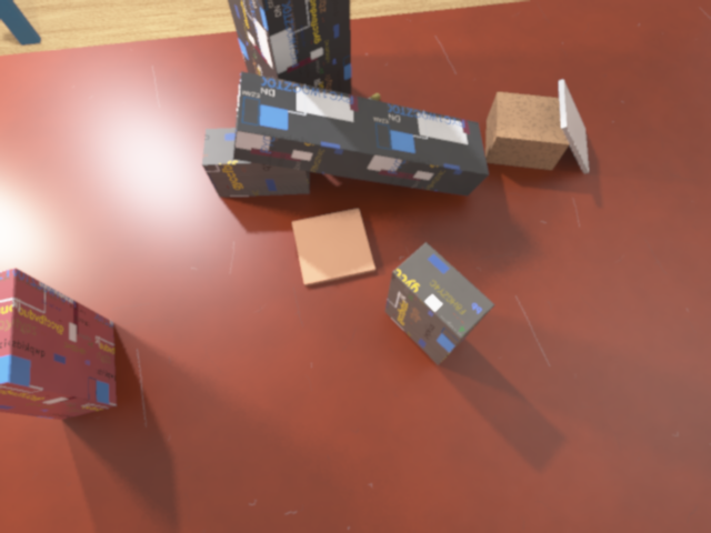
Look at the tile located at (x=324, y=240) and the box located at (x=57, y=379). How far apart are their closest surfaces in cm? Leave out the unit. 19.0
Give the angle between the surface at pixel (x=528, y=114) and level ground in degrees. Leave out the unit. 0
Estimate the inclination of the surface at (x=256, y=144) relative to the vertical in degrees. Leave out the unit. 0
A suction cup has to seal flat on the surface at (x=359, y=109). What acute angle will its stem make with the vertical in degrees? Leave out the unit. 19
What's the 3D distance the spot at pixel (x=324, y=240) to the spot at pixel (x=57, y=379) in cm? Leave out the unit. 25.8
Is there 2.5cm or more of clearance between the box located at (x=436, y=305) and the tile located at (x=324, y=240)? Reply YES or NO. YES.
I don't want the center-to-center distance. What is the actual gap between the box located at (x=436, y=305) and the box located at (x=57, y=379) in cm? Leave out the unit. 26.2
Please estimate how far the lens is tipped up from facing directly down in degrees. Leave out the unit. 24
